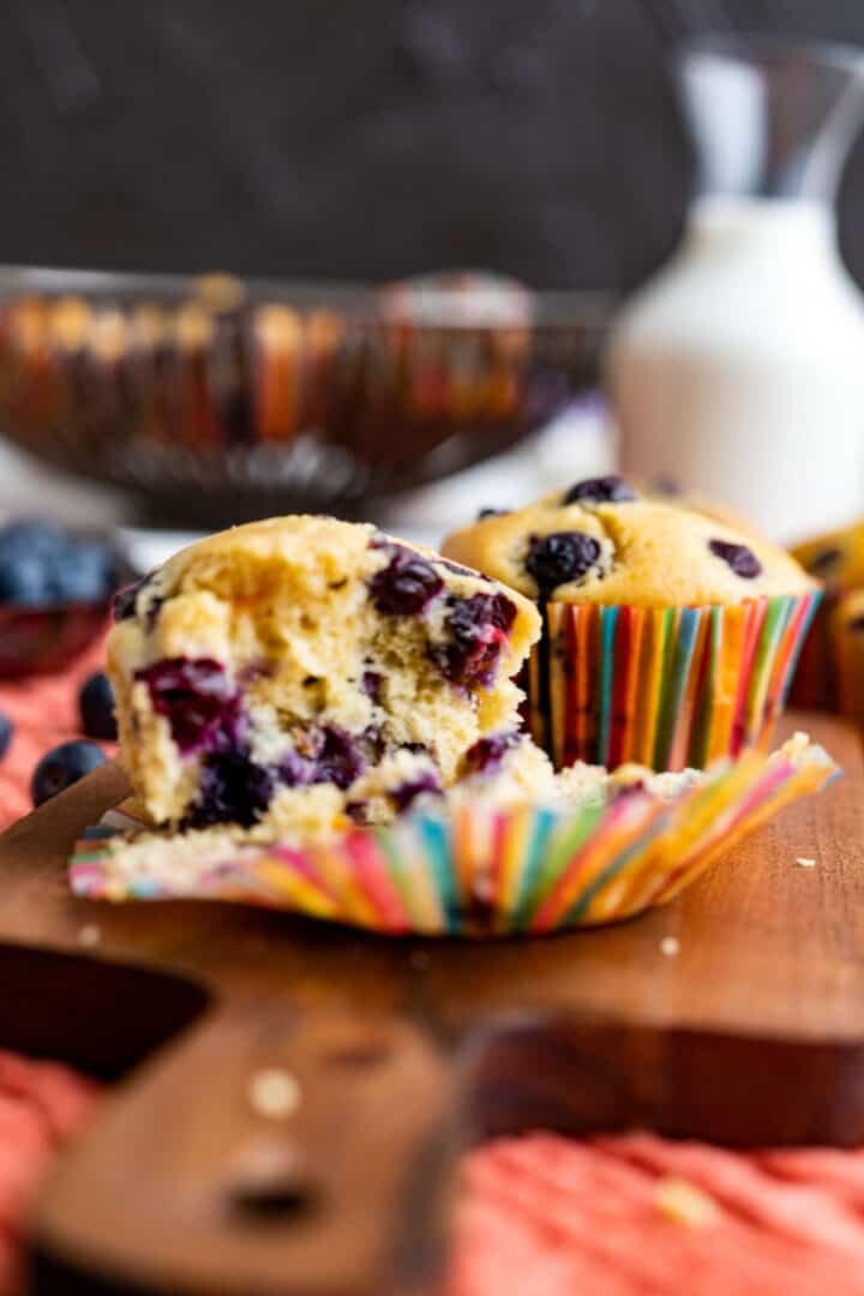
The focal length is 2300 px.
[request] Is the spot at pixel (747, 570) in front of the flattened cupcake liner at (474, 858), as seen from the camera?
[reply] no
[request] Can you tell if the spot at pixel (372, 936) is more than 90 cm away from the camera?
[reply] no
[request] How far away does the spot at pixel (72, 970) sit from the point where this was shot?
[reply] around 35.4 cm
[request] depth from camera for the spot at pixel (276, 579)
[reply] around 39.1 cm
